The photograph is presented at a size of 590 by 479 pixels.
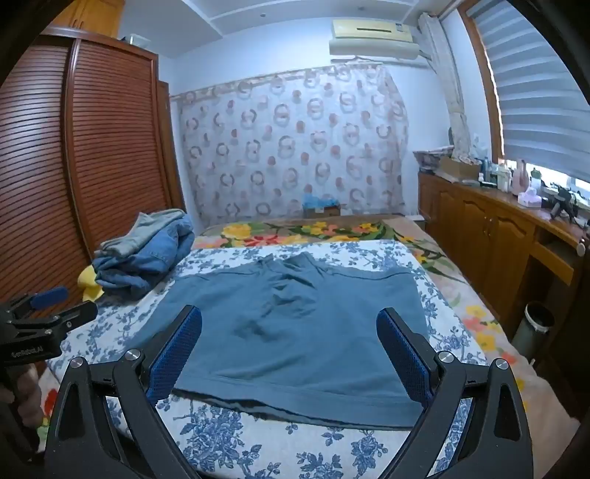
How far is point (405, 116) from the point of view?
5.693 ft

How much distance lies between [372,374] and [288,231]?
1273 millimetres

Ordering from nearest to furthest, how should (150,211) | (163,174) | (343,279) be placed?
(343,279), (150,211), (163,174)

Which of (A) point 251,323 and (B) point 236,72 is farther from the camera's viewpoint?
(B) point 236,72

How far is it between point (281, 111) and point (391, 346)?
7.424 feet

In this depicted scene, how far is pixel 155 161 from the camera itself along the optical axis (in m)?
1.206

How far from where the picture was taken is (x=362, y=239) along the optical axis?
1198 mm

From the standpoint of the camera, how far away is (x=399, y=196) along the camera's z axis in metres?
2.028

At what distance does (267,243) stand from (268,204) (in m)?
1.033

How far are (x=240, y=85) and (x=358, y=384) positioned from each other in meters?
2.452

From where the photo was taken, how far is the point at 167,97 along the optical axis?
1811mm

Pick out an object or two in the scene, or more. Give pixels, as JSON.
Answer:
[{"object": "bin", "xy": [535, 324]}]

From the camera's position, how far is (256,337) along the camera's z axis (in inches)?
10.66

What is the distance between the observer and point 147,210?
1148 mm

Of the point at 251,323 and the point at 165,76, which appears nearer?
the point at 251,323

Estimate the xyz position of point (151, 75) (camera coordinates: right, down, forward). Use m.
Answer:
(-0.919, -1.134, 0.996)

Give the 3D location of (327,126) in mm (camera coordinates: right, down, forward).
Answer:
(369, -1110, 1925)

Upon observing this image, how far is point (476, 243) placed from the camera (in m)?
1.107
